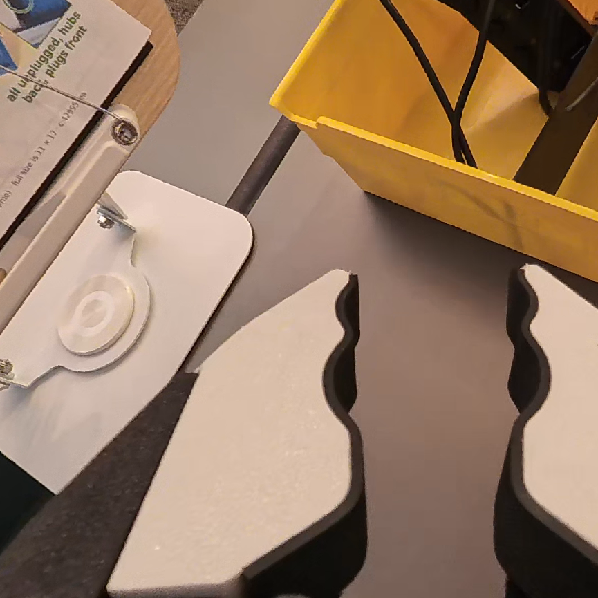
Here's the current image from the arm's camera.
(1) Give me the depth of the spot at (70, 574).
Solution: 7.1 cm
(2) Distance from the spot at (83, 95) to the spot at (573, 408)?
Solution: 28.6 cm
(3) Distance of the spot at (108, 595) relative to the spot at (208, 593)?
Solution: 1.1 cm
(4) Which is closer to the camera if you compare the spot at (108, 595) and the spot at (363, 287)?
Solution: the spot at (108, 595)
